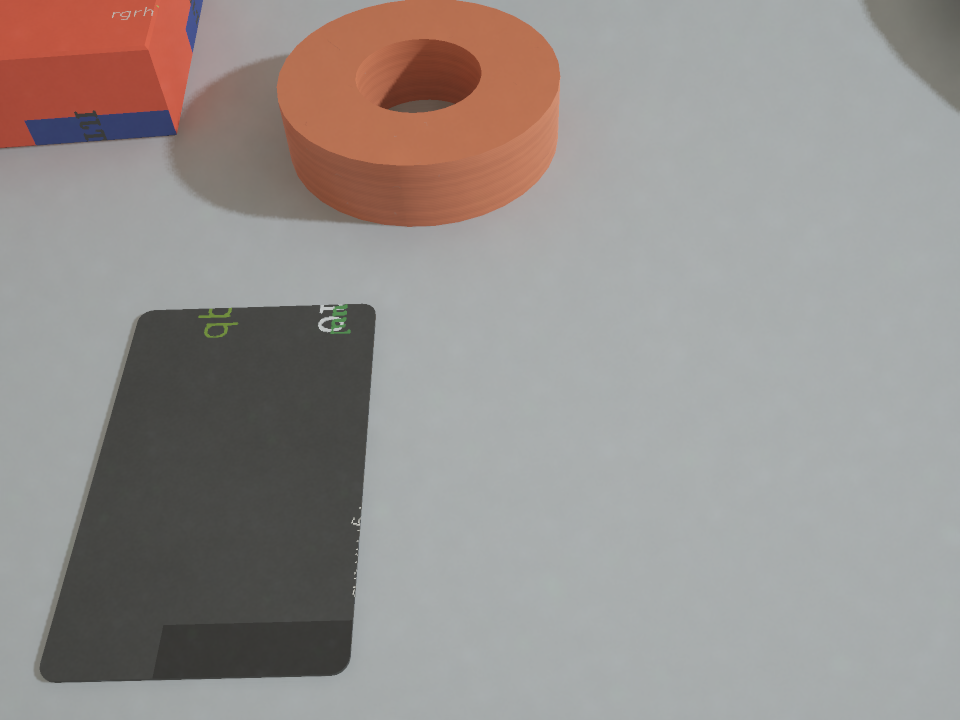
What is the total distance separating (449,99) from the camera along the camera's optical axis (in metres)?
0.266

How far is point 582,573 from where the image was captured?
175 mm

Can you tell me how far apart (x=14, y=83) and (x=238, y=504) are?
5.33 inches

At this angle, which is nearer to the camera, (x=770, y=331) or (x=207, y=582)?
(x=207, y=582)

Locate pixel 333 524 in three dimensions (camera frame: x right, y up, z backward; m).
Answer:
(-0.028, -0.031, -0.182)

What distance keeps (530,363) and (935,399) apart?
8.4cm

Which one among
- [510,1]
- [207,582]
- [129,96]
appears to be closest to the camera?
[207,582]

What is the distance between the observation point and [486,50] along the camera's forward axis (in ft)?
0.816

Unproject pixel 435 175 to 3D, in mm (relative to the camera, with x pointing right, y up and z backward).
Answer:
(-10, 43, -223)

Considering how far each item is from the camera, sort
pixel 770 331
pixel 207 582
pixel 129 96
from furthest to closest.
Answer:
1. pixel 129 96
2. pixel 770 331
3. pixel 207 582

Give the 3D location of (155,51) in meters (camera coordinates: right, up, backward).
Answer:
(-0.083, 0.079, -0.246)

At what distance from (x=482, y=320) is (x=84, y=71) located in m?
0.123

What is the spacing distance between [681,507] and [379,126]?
0.115 meters

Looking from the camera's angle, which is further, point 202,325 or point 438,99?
point 438,99

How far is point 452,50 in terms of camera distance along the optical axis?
0.253 meters

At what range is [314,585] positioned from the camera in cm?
17.4

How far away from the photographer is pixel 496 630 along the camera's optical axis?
6.64 inches

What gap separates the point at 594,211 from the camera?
23.7 centimetres

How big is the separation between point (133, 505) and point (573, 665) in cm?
8.9

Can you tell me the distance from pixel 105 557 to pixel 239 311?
6.3 centimetres

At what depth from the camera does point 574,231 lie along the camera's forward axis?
0.232 metres

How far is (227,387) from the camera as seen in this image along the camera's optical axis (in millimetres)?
204
